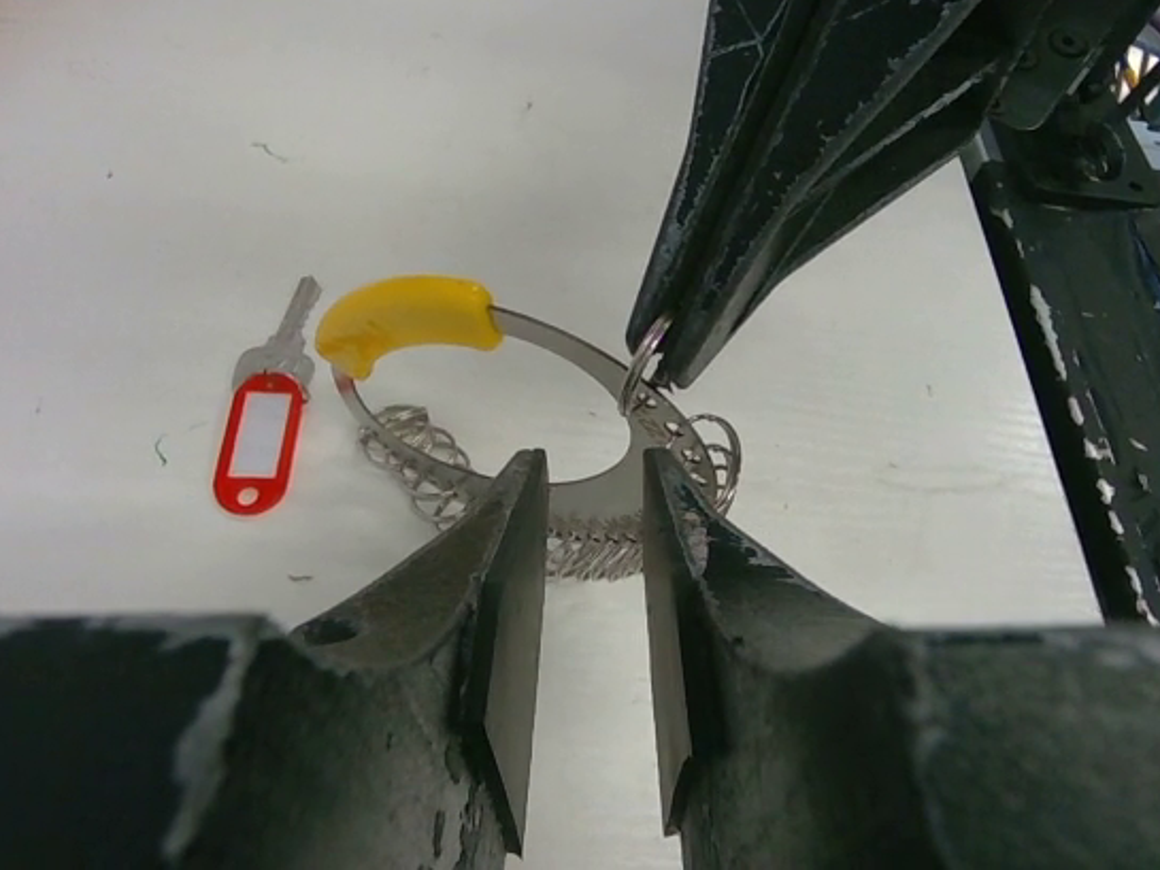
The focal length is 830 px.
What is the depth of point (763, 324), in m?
0.319
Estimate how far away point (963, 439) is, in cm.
30.3
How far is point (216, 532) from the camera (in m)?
0.243
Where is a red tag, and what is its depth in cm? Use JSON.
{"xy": [258, 439], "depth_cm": 26.1}
